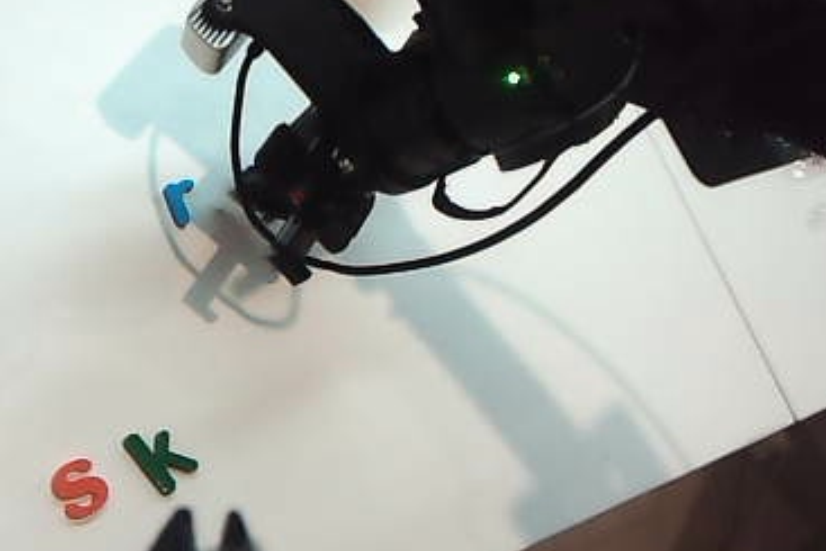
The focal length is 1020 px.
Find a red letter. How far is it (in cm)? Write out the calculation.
Position in the image: (84, 491)
Edges: (64, 463), (95, 514)
Span in pixels = √((95 - 64)² + (514 - 463)²) = 60 px
True span ≈ 2.5 cm
Depth = focal length × true span / span in pixels = 1020 × 2.5 / 60 = 42.5 cm
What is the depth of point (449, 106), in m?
0.400
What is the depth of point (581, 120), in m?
0.361
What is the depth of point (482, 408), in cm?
54.7
